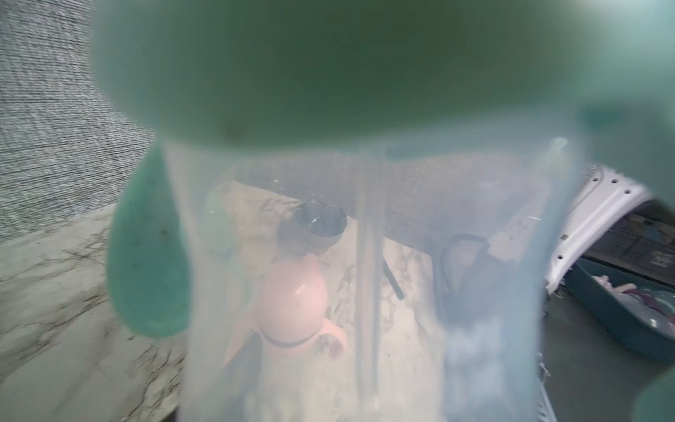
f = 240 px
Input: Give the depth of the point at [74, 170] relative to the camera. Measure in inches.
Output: 16.8 inches
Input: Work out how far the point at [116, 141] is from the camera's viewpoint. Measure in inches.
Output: 18.9 inches
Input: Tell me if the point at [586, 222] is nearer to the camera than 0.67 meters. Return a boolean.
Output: True
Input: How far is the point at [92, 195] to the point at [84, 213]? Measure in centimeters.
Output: 5.6 centimeters
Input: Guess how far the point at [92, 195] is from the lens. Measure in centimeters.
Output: 45.3 centimeters
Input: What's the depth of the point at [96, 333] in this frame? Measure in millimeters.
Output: 279 millimeters
